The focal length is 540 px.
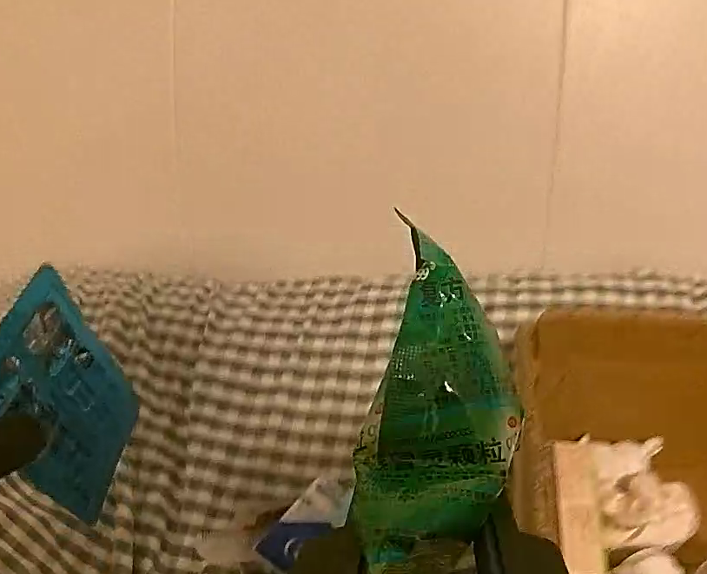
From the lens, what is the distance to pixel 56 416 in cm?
18.8

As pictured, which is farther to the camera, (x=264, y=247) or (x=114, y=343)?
(x=264, y=247)

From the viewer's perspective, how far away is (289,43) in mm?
491

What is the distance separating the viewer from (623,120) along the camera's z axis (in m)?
0.444

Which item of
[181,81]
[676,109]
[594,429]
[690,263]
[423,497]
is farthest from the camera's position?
[181,81]

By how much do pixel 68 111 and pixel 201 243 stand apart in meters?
0.248

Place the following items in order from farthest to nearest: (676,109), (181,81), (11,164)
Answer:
1. (11,164)
2. (181,81)
3. (676,109)

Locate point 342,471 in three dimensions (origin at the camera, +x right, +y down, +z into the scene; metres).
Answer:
(-0.011, 0.144, 0.406)

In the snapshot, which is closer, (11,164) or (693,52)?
(693,52)

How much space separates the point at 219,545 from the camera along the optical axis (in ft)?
1.161

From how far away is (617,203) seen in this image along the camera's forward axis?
0.472 m

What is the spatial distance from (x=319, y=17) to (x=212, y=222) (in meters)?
0.242

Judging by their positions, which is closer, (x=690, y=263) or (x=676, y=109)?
(x=676, y=109)

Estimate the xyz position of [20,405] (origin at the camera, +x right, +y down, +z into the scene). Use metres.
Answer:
(-0.125, 0.039, 0.169)

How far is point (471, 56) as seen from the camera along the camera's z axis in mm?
459

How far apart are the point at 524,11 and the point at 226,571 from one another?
1.714 feet

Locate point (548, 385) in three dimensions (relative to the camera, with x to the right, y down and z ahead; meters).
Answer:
(0.139, 0.070, 0.364)

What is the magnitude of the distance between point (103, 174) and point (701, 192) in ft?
2.128

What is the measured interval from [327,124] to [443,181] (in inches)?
4.93

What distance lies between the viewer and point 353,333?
0.468 m

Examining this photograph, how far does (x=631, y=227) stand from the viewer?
1.562 feet

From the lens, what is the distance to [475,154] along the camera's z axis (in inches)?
19.29

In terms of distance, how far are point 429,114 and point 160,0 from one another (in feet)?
1.047
